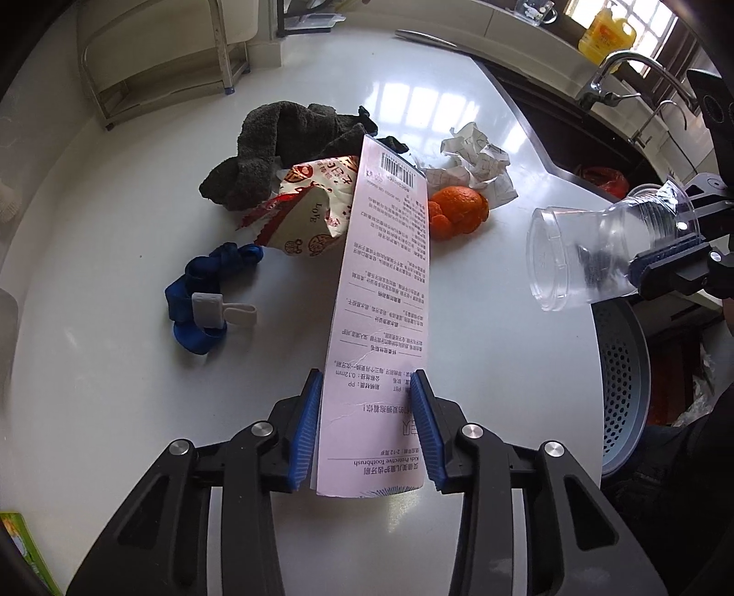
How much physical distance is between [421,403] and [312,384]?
0.041m

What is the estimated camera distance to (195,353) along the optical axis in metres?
0.129

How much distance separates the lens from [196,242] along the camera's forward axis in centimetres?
16.1

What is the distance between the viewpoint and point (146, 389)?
125mm

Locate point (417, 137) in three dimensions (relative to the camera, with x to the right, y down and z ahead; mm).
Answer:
(46, -156, 222)

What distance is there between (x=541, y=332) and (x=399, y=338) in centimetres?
11.5

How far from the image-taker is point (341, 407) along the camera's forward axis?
10.0 centimetres

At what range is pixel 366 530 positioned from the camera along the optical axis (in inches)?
4.51

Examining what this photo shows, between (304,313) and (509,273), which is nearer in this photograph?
(304,313)

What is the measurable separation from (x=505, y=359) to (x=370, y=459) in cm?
10.7

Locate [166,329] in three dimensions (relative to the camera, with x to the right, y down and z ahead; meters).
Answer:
(-0.122, 0.014, 0.139)

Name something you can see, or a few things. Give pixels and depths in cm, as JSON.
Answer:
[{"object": "torn red-and-white wrapper", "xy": [312, 206], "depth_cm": 10.8}]

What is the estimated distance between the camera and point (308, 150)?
6.10 inches

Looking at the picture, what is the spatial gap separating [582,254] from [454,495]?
0.137 m

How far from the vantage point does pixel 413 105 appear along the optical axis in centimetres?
24.6

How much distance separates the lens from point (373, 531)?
0.376 ft

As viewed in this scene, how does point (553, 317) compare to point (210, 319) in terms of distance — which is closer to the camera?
point (210, 319)

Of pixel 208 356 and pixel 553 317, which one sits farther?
pixel 553 317
